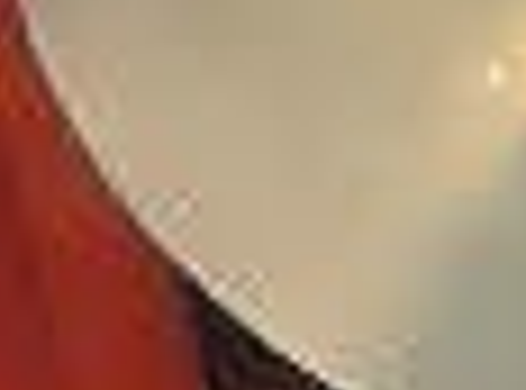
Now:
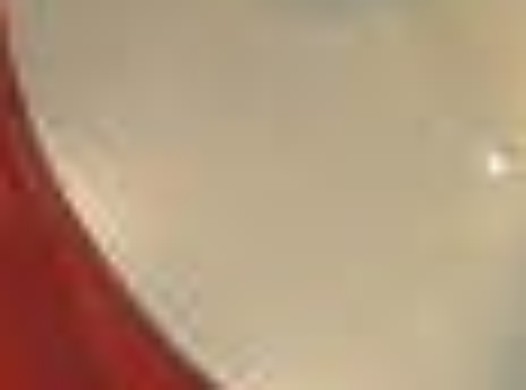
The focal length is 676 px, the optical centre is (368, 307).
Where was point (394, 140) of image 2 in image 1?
[389, 44]
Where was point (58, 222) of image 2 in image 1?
[18, 134]
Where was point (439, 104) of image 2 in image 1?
[438, 13]
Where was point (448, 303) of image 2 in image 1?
[429, 208]
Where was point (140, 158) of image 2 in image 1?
[127, 46]
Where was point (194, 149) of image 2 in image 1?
[184, 40]
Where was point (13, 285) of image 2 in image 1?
out of view
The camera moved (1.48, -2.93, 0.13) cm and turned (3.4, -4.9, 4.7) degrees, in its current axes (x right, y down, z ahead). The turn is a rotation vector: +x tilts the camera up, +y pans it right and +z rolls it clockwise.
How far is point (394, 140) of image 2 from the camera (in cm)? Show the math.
Same point in image 1: (389, 44)
Lens distortion: too large to triangulate
Estimated depth ≈ 31.5 cm
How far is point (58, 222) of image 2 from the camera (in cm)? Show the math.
Same point in image 1: (18, 134)
Lens distortion: too large to triangulate
Estimated depth ≈ 93.5 cm
